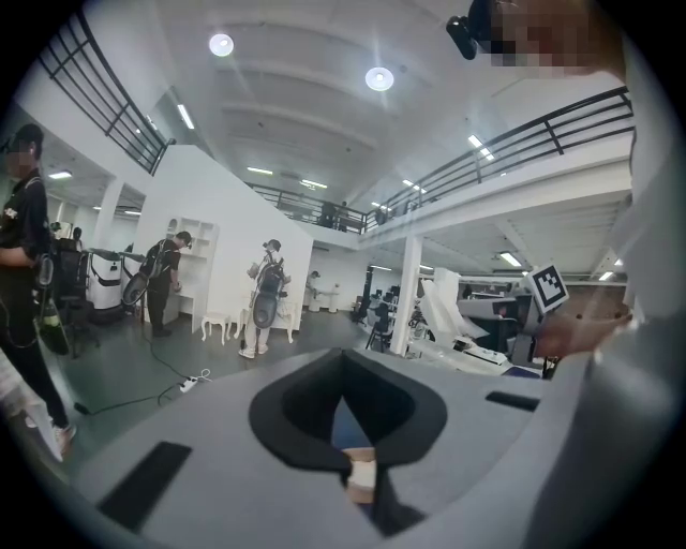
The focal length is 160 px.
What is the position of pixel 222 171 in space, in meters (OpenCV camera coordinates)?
(-2.384, -1.983, 2.517)

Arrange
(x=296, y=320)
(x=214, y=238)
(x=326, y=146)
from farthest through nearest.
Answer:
(x=326, y=146) → (x=296, y=320) → (x=214, y=238)

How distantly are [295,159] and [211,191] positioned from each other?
428.6 cm

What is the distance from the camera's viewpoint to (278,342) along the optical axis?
2.57 meters

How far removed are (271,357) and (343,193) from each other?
7.43 meters

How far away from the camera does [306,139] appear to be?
15.294 ft

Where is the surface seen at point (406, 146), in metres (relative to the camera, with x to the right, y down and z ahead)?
(2.127, -3.994, 4.278)

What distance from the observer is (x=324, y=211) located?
504.3cm

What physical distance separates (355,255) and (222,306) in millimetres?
4558

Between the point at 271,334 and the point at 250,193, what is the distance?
2.79m

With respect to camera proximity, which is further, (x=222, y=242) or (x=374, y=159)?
(x=374, y=159)

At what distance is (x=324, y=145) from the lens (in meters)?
4.85

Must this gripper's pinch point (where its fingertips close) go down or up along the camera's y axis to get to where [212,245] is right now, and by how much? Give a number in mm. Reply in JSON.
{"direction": "up", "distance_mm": 494}

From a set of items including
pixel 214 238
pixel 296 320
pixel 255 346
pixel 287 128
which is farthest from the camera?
pixel 287 128

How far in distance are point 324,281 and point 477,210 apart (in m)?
4.78

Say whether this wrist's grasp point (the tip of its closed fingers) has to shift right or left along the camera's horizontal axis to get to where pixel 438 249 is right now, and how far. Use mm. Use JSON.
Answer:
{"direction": "right", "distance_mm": 2576}

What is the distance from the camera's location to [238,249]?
107.44 inches

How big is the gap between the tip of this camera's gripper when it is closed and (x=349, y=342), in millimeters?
3461

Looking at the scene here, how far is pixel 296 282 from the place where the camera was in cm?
316.9

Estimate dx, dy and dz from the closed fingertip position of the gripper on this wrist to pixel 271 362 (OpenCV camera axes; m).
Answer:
(-0.949, 1.219, 1.809)

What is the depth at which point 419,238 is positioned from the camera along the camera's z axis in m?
3.00

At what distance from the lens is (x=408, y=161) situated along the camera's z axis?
15.856ft

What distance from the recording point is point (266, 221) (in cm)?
293.4

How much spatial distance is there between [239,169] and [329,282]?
6614 millimetres

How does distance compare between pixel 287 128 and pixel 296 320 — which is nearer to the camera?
pixel 296 320

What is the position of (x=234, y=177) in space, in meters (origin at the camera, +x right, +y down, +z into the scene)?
(-2.136, -1.844, 2.631)

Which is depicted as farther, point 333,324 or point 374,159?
point 374,159
